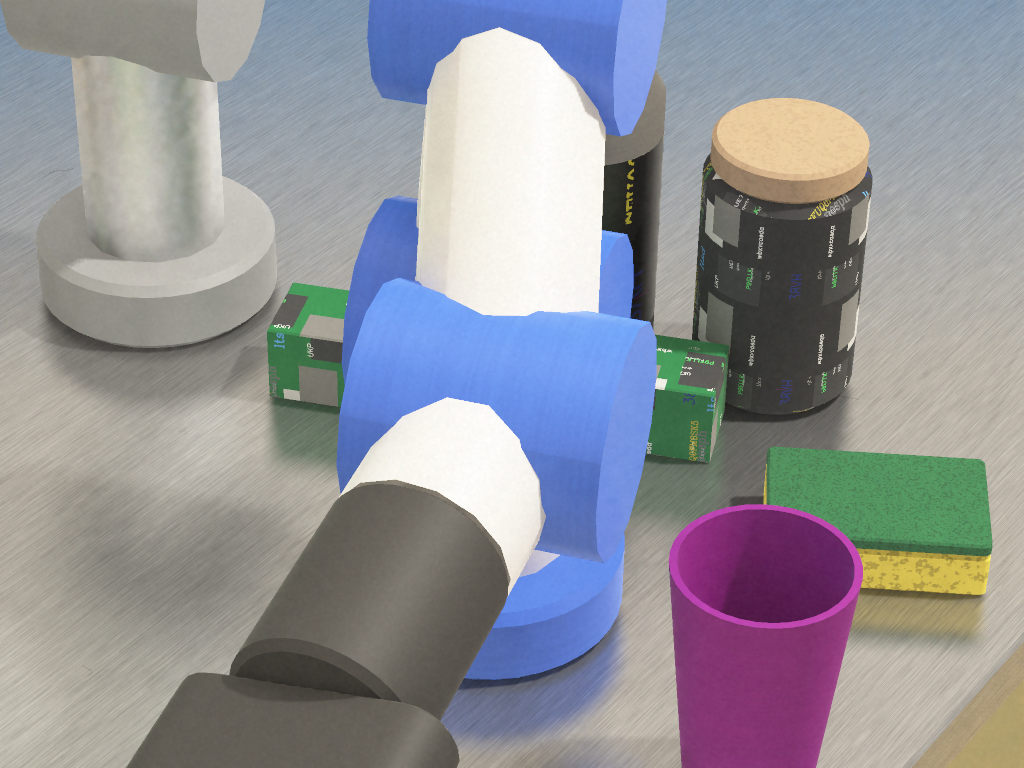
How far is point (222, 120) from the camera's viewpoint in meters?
1.462

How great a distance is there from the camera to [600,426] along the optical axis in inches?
36.40

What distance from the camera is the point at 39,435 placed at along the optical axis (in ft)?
4.057

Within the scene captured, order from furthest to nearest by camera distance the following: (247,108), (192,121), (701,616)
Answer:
1. (247,108)
2. (192,121)
3. (701,616)

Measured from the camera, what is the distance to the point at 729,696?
3.279 feet

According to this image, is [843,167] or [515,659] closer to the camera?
[515,659]

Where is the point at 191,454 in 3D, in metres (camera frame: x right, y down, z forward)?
(-0.142, 0.031, 1.227)

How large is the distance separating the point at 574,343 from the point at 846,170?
0.940 feet

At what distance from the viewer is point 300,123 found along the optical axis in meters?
1.461

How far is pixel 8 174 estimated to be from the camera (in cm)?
141.5

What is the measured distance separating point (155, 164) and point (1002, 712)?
1040mm

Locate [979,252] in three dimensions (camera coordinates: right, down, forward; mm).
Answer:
(232, -65, 1369)

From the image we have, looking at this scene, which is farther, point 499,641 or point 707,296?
point 707,296

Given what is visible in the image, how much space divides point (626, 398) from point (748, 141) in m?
0.284

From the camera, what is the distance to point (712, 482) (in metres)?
1.216

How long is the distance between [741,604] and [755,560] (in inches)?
0.80

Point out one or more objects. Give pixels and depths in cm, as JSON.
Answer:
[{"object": "sponge", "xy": [894, 513], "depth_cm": 115.6}, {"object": "cup", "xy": [751, 665], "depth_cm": 98.5}]

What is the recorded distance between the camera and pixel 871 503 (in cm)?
116.1
